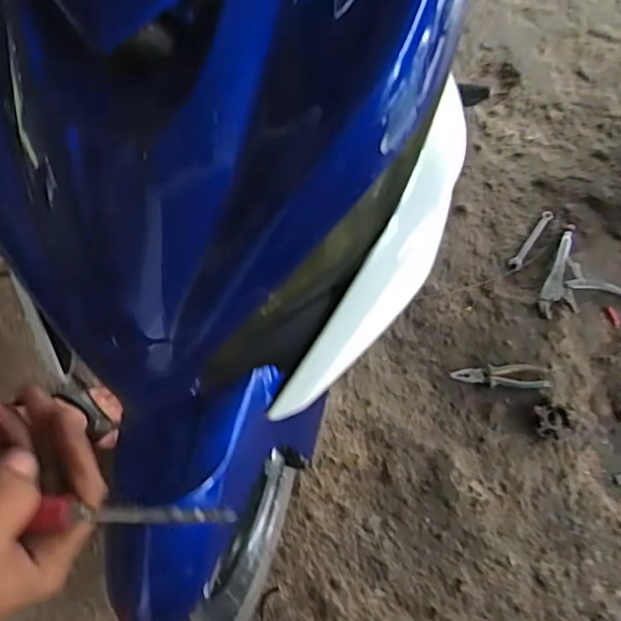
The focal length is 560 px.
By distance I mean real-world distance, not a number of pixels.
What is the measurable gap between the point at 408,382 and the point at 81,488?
0.793m

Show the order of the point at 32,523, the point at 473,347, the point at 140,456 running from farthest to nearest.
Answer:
the point at 473,347 > the point at 140,456 > the point at 32,523

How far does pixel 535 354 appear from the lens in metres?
1.040

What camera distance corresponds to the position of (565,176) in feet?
3.901

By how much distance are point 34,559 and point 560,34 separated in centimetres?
150.7

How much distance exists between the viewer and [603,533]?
0.921 metres

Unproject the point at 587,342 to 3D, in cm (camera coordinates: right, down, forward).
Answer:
(52.4, 6.0, 105.2)

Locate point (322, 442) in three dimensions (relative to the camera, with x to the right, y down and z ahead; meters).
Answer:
(0.022, 0.241, 1.010)

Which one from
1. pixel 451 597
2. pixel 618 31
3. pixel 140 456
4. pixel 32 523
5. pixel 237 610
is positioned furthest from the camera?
pixel 618 31

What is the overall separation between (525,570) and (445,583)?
0.131m

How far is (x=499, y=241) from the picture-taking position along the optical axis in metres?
1.142

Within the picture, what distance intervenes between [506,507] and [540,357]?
0.922ft

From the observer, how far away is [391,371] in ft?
3.465

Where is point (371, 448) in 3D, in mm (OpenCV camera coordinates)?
(109, 248, 999)

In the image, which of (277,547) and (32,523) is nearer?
(32,523)

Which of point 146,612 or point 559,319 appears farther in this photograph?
point 559,319

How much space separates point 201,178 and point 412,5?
6.30 inches

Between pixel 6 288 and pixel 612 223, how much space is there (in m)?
1.258

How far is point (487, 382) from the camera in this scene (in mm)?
1021

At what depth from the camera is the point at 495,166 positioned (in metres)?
1.213

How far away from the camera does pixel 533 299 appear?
108.6 centimetres

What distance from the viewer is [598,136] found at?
4.027ft

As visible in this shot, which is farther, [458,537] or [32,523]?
[458,537]
